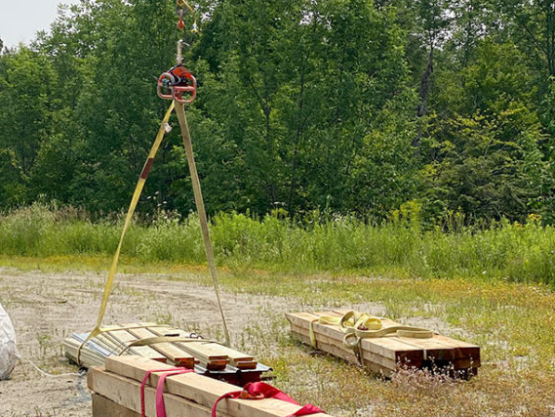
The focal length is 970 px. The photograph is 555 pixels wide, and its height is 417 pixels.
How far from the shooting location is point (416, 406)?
305 inches

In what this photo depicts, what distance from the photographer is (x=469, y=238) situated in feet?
66.3

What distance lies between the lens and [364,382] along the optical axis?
874cm

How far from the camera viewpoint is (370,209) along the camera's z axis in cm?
3974

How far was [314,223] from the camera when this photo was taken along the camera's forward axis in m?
25.3

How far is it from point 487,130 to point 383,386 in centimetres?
4200

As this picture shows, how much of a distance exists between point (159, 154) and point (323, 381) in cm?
4182

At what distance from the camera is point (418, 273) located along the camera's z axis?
19790 mm

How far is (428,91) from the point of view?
58725mm

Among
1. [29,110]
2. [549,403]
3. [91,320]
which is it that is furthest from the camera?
[29,110]

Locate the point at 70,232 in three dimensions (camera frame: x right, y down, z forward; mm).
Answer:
(-5736, 673, 26453)

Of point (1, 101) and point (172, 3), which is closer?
point (172, 3)

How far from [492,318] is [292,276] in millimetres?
7303

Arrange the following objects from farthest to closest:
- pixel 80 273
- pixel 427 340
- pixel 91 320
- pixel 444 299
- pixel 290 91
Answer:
1. pixel 290 91
2. pixel 80 273
3. pixel 444 299
4. pixel 91 320
5. pixel 427 340

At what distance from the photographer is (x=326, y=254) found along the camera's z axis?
863 inches

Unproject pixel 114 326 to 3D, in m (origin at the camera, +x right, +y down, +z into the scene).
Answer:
(-1.65, 1.20, 9.67)

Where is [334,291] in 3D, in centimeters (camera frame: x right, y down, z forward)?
(98, 145, 1698)

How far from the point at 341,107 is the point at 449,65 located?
79.0 ft

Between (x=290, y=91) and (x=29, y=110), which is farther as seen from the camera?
(x=29, y=110)

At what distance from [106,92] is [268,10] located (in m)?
13.3

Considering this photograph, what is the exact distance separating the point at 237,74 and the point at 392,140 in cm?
684

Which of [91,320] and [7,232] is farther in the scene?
[7,232]

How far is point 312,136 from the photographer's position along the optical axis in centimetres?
3817
